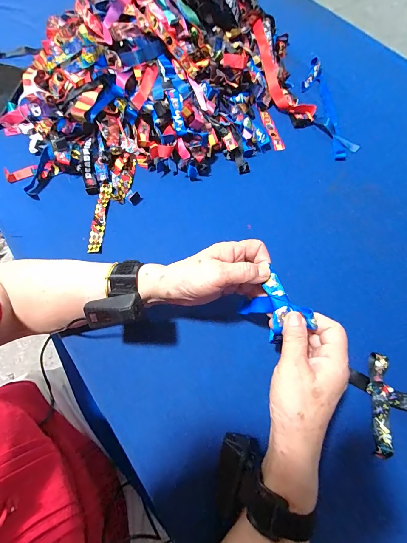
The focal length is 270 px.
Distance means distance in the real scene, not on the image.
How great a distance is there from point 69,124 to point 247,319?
44.9 cm

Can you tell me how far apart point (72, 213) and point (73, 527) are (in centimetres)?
40.4

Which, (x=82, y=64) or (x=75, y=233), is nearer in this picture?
(x=75, y=233)

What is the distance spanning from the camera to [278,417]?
248mm

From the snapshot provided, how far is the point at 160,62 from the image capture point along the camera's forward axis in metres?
0.475

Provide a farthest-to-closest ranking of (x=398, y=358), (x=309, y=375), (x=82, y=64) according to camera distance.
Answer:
(x=82, y=64), (x=398, y=358), (x=309, y=375)

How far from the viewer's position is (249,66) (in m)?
0.571

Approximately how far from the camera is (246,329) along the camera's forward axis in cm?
38.8

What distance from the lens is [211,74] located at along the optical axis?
0.524 metres

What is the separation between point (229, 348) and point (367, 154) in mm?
482

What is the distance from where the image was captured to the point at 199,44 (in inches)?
20.17

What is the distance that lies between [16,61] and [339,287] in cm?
82.7

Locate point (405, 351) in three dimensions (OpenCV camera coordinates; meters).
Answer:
(0.325, 0.128, 0.433)

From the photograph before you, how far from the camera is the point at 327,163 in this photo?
52.6 cm

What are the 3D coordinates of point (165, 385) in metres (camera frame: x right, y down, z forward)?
(-0.050, 0.152, 0.360)

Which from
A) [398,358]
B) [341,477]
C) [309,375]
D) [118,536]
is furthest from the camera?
[341,477]

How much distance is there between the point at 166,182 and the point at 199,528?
19.26 inches

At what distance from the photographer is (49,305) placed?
0.331 meters

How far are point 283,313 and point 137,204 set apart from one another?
0.312m

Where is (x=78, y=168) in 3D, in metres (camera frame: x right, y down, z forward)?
(-0.223, -0.183, 0.479)

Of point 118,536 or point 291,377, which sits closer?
point 291,377

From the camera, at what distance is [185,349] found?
0.381 meters

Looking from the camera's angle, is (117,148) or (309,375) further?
(117,148)
